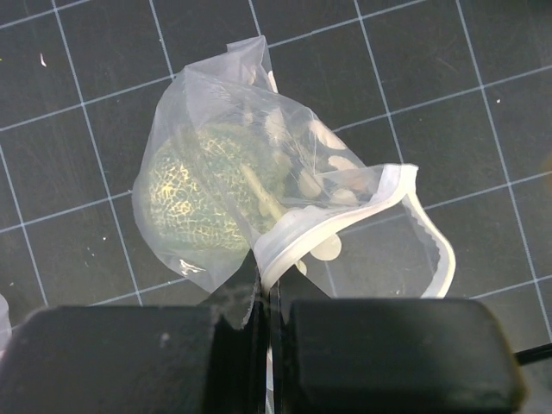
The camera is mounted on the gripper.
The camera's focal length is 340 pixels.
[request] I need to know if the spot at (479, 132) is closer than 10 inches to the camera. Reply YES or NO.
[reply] NO
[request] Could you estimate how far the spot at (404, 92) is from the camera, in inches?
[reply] About 14.2 inches
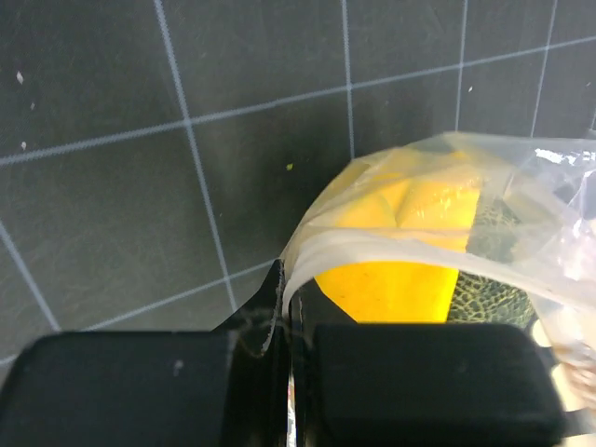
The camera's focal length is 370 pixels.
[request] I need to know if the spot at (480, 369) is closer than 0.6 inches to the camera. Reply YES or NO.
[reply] NO
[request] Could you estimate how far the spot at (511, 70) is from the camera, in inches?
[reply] About 12.1 inches
